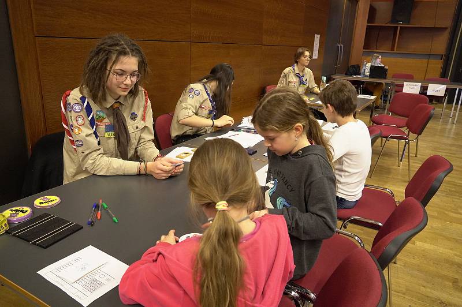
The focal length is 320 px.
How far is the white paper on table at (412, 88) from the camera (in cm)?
563.7
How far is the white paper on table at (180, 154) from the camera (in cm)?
205.7
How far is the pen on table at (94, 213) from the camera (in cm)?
125.4
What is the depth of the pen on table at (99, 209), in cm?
125.7
